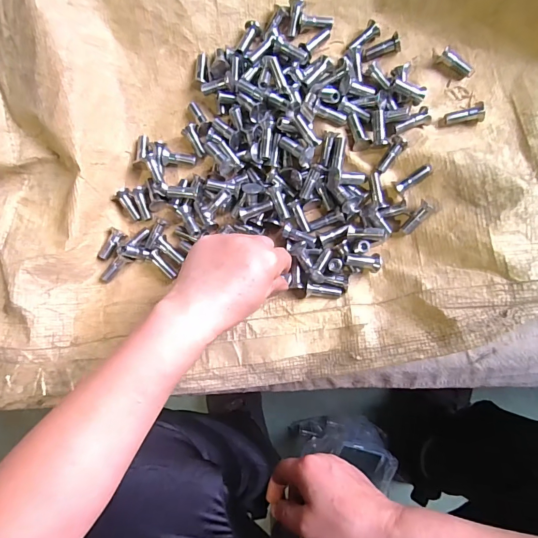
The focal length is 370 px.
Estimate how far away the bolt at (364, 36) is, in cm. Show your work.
Endpoints: (374, 21), (347, 50)
Actual size ≈ 4.2 cm
Size in the image = √((374 - 347)² + (50 - 21)²) = 40 px
Distance = focal length × actual size / size in the image = 370 × 4.2 / 40 = 38.9 cm
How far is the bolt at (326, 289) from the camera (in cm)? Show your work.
Endpoints: (305, 290), (344, 292)
Actual size ≈ 3.8 cm
Size in the image = √((344 - 305)² + (292 - 290)²) = 39 px
Distance = focal length × actual size / size in the image = 370 × 3.8 / 39 = 36.1 cm
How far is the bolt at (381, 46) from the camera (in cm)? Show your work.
Endpoints: (361, 61), (399, 40)
Actual size ≈ 4.5 cm
Size in the image = √((399 - 361)² + (61 - 40)²) = 43 px
Distance = focal length × actual size / size in the image = 370 × 4.5 / 43 = 38.7 cm
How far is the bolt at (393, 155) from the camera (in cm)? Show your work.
Endpoints: (404, 138), (376, 171)
Actual size ≈ 4.3 cm
Size in the image = √((404 - 376)² + (171 - 138)²) = 43 px
Distance = focal length × actual size / size in the image = 370 × 4.3 / 43 = 37.0 cm
